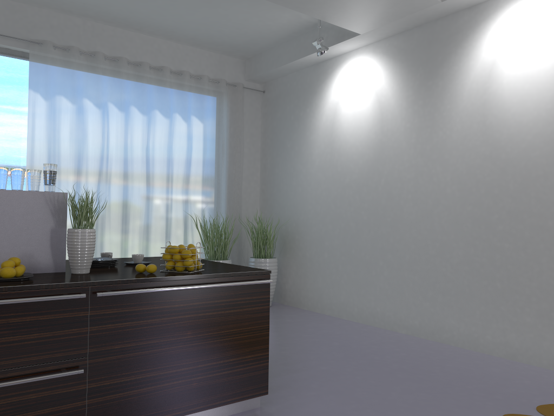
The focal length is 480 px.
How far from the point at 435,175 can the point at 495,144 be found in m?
0.66

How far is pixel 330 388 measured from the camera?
3355mm

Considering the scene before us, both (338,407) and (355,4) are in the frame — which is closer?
(338,407)

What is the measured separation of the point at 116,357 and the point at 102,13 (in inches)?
176

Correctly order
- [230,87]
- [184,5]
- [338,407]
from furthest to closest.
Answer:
[230,87] → [184,5] → [338,407]

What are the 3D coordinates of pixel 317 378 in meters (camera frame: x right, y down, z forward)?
(0.30, 1.26, 3.56)

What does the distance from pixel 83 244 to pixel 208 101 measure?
4340 mm

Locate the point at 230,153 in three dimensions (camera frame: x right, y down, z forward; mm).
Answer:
(-660, -775, 6843)

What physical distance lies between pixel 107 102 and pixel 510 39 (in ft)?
14.4

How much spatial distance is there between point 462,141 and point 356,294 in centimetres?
211

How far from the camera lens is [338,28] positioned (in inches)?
217

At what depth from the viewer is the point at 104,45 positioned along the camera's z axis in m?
5.83

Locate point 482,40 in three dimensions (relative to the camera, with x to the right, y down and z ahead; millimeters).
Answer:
(1893, -1540, 4413)

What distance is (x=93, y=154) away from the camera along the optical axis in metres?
5.67

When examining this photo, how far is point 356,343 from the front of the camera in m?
4.58

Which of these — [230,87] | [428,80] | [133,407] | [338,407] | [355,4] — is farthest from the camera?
[230,87]

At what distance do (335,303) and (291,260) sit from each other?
962 millimetres

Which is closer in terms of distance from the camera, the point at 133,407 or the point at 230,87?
the point at 133,407

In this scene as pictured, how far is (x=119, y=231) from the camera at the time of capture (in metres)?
5.81

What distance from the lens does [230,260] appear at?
606cm

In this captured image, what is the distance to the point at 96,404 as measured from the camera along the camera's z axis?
7.66 ft

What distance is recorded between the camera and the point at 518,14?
416 cm

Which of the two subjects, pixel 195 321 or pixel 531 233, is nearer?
pixel 195 321
